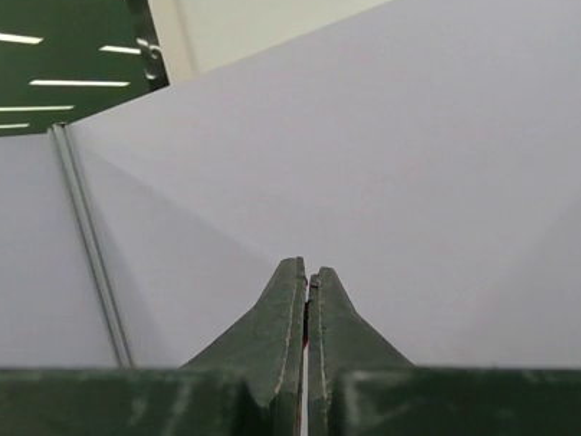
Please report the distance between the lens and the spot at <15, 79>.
Around 303.9 cm.

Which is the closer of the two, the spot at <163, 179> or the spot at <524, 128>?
Closer: the spot at <524, 128>

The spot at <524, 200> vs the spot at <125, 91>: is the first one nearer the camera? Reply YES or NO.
YES.

